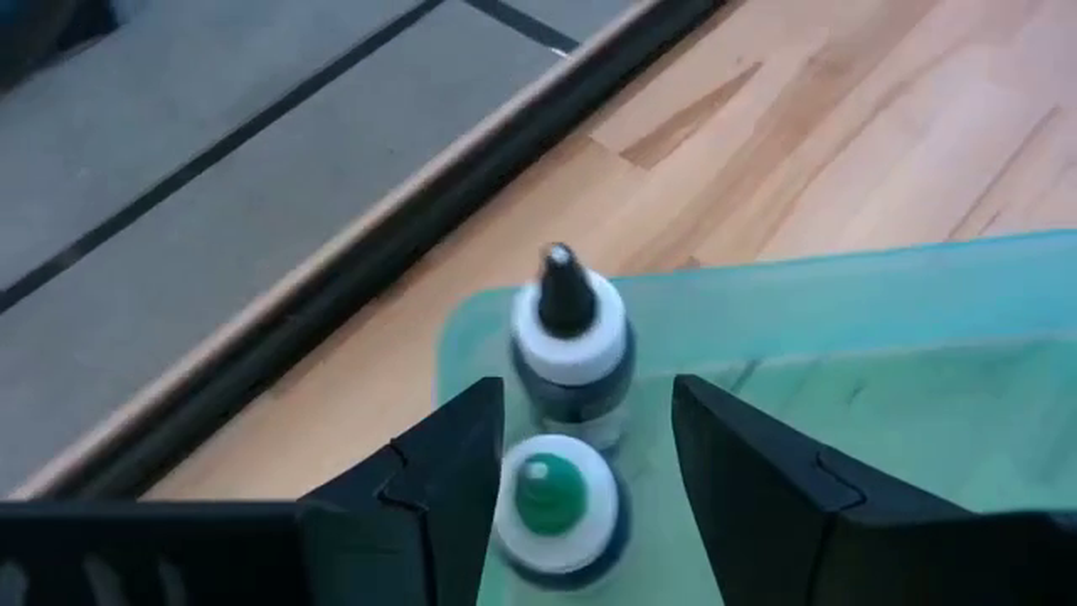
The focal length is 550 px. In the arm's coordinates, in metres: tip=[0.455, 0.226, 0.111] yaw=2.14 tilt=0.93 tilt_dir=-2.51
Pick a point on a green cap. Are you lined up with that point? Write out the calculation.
Green cap: at (551, 487)
Spot straight below the gripper: (597, 519)
Offset right in the image ~ -0.008 m
Offset up in the image ~ -0.016 m (measured parallel to the ground, though from here the point appears above the landing spot)
Image right, in the arm's axes = (cos(yaw), sin(yaw)) = (cos(2.14), sin(2.14)) = (-0.539, 0.842)
Image up, in the arm's axes = (-sin(yaw), cos(yaw)) = (-0.842, -0.539)
Move = offset right * image right + offset up * image up = -0.008 * (-0.539, 0.842) + (-0.016) * (-0.842, -0.539) = (0.018, 0.002) m
Goal = tip + move = (0.455, 0.226) + (0.018, 0.002) = (0.473, 0.228) m
Length of the move = sqrt(0.018**2 + 0.002**2) = 0.018 m
Lined up (within 0.02 m)? 0.018 < 0.02, so yes
